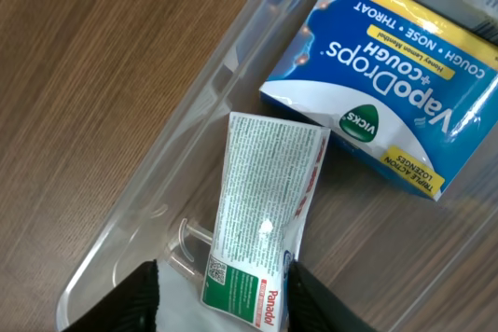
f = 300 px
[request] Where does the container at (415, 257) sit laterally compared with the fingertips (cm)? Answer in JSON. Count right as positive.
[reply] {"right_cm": 12.4}
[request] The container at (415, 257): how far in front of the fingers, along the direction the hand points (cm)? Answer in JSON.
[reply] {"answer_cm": 7.8}
